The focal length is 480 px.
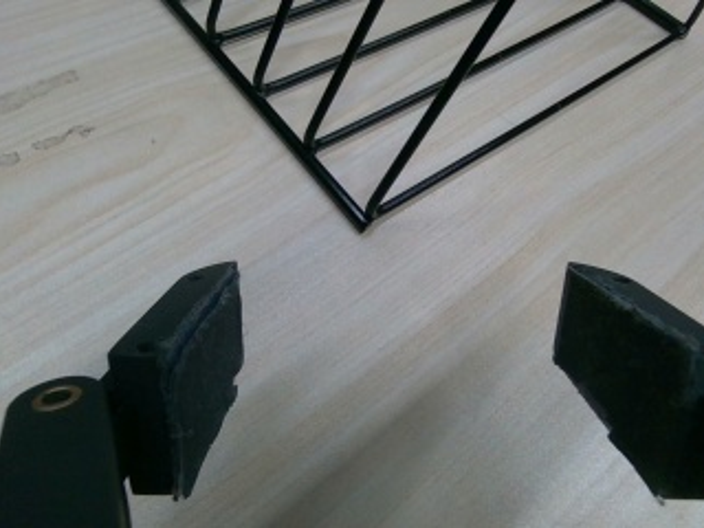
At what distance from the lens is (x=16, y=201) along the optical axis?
14.1cm

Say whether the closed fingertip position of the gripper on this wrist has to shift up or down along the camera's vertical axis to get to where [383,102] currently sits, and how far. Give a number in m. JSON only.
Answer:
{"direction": "up", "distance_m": 0.067}

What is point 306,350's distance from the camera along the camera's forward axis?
13.0 centimetres

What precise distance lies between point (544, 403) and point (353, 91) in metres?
0.126

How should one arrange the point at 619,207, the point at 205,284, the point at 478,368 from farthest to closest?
the point at 619,207
the point at 478,368
the point at 205,284

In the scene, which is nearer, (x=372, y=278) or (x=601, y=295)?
(x=601, y=295)

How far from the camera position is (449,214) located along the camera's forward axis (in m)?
0.157

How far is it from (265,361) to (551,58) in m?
0.174

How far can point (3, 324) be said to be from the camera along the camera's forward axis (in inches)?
4.90

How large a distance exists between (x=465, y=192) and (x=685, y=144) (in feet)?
0.324

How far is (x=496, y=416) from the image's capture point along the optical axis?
127 millimetres

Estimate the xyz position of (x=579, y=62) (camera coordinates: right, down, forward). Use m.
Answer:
(0.098, -0.087, 0.203)

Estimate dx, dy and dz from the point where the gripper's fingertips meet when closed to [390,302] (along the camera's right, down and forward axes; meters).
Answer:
(0.000, 0.005, 0.027)

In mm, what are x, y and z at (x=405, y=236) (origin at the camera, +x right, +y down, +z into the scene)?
(17, -9, 151)

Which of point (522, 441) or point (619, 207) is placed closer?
point (522, 441)

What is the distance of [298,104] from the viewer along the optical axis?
0.172m

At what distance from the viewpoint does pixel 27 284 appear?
0.130 metres

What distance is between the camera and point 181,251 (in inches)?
5.50

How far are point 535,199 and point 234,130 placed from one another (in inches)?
4.19

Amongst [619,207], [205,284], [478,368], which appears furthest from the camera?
[619,207]

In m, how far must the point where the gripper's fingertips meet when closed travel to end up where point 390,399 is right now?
0.033

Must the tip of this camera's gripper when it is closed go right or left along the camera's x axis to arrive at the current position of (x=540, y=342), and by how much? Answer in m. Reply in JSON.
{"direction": "right", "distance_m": 0.043}

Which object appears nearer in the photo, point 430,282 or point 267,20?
point 430,282

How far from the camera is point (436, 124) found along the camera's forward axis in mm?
176

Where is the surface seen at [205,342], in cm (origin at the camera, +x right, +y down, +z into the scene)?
(-2.3, 1.2, 7.6)

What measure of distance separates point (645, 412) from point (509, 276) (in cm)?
7.6

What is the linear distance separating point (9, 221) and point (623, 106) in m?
0.223
